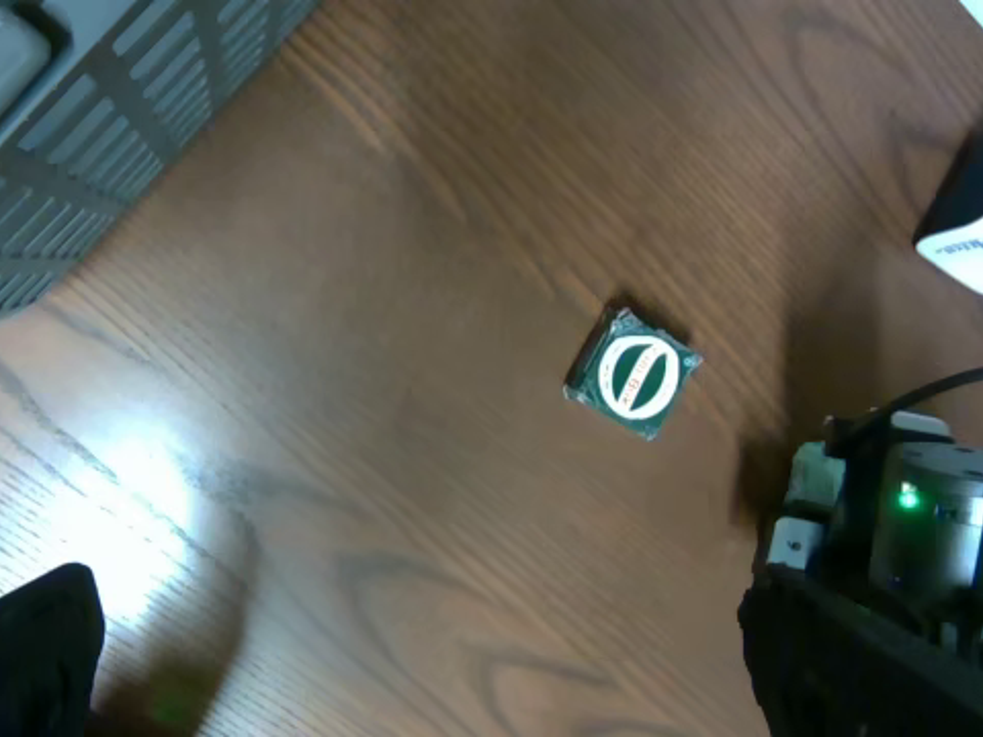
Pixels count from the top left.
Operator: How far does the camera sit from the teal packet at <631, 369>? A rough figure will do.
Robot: approx. 41 centimeters
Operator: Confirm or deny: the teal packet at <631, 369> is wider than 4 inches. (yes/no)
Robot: no
